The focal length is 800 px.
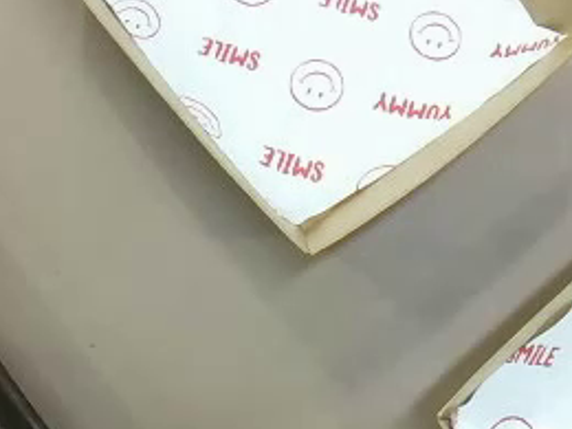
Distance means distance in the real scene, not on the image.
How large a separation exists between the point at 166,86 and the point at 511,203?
0.117 meters

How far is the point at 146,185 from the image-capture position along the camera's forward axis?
0.824ft

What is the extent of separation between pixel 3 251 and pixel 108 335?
4.5cm

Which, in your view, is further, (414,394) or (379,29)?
(379,29)

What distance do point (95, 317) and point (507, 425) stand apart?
13.5cm

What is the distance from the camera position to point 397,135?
0.844 ft

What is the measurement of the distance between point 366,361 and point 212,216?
66mm

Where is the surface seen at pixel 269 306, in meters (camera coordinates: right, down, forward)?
(-0.005, 0.028, 0.245)

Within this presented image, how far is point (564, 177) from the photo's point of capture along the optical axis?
0.257 meters

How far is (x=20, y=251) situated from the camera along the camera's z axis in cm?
24.5

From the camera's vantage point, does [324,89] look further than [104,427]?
Yes

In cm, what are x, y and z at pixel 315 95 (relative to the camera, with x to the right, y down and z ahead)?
(1.0, -3.9, 25.9)

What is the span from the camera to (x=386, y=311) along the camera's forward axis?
0.246 meters

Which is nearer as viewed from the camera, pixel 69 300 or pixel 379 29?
pixel 69 300

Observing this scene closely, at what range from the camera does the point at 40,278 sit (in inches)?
9.59

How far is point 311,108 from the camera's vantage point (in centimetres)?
25.8

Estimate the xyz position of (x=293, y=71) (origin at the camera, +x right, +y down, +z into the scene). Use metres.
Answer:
(0.003, -0.047, 0.260)

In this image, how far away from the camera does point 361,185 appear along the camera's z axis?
254 millimetres

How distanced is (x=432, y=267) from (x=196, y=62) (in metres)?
0.101

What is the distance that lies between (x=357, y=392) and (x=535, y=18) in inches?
5.63

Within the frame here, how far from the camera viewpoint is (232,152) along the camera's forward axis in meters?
0.253
